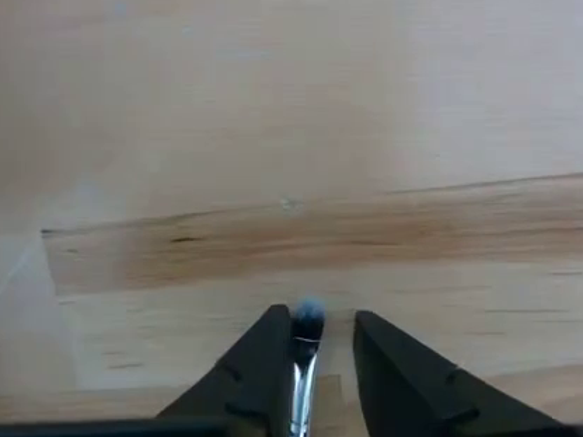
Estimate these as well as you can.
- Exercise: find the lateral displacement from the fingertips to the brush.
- left 0.005 metres
